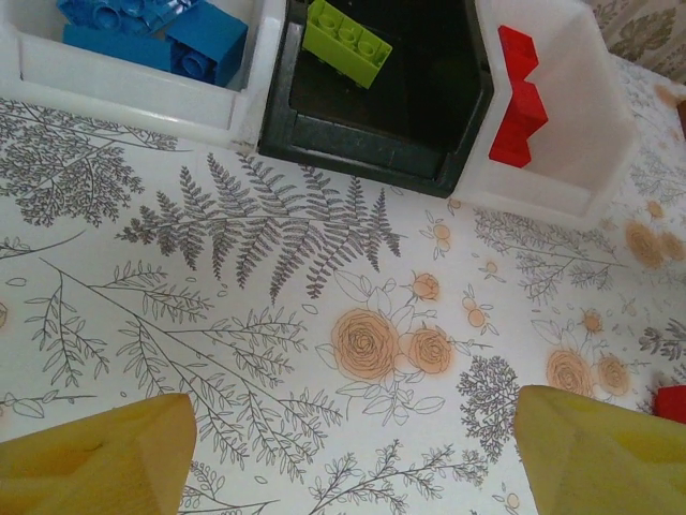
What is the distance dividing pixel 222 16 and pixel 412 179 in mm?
147

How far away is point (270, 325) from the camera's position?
0.215m

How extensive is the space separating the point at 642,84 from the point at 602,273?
0.316 m

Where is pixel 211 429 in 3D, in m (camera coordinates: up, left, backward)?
(-0.077, 0.060, -0.186)

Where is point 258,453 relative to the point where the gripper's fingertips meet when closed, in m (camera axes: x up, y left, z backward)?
(-0.054, 0.042, -0.095)

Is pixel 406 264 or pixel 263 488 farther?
pixel 406 264

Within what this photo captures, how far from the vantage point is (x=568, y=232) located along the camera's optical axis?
333 millimetres

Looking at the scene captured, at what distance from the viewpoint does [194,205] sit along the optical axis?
0.740ft

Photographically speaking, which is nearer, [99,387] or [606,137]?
[99,387]

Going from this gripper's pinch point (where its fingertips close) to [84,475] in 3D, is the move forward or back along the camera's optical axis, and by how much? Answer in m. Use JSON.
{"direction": "back", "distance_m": 0.034}

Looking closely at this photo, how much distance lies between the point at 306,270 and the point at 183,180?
0.274 feet

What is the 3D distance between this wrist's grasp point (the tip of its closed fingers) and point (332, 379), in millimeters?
125

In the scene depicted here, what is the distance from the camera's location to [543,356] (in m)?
0.273

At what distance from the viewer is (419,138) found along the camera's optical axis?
0.287m

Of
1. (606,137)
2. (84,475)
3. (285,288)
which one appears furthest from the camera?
(606,137)

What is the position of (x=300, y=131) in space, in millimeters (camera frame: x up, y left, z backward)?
(67, 24, -222)

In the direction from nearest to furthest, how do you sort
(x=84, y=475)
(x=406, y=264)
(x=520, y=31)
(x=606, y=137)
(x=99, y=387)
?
(x=84, y=475), (x=99, y=387), (x=406, y=264), (x=606, y=137), (x=520, y=31)

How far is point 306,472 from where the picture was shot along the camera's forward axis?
0.193 meters

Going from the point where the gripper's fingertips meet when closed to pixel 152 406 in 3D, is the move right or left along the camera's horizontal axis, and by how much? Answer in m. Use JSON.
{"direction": "left", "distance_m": 0.040}

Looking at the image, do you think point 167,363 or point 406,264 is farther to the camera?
point 406,264

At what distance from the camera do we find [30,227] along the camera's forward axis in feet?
0.627

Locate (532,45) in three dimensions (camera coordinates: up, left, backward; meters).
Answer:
(0.173, -0.151, -0.338)

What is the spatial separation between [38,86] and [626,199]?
44.6 cm

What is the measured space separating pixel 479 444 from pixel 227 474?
0.136m

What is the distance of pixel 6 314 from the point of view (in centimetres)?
17.5

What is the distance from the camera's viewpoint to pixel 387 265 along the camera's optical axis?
10.08 inches

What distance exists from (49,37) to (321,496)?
0.253 m
